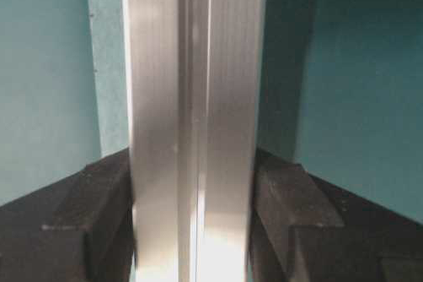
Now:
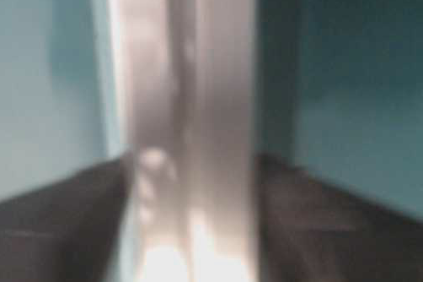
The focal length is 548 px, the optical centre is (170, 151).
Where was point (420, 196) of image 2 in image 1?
[373, 149]
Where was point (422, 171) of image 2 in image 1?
[374, 127]
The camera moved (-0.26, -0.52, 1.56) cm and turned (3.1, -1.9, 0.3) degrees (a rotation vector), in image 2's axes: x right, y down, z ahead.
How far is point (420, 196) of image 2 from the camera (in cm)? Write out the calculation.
Match in image 1: (373, 149)
Lens distortion: small
Without the rotation = (373, 149) rotated by (-3.1, 1.9, -0.3) degrees = (394, 178)
Shift in x = 394 - 420 = -26 px
Pixels from centre = 394 - 170 = 224 px
Depth = (focal length × move right - pixels from centre × move ahead) / shift = (548 × (-0.26) - 224 × 1.56) / (-26) = (-142.48 - 349.44) / (-26) = -491.92 / (-26) = 18.9 cm
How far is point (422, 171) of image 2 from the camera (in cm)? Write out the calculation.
Match in image 1: (374, 127)
Lens distortion: small
Without the rotation = (374, 127) rotated by (-3.1, 1.9, -0.3) degrees = (395, 155)
Shift in x = 395 - 422 = -27 px
Pixels from centre = 395 - 170 = 225 px
Depth = (focal length × move right - pixels from centre × move ahead) / shift = (548 × (-0.26) - 225 × 1.56) / (-27) = (-142.48 - 351) / (-27) = -493.48 / (-27) = 18.3 cm
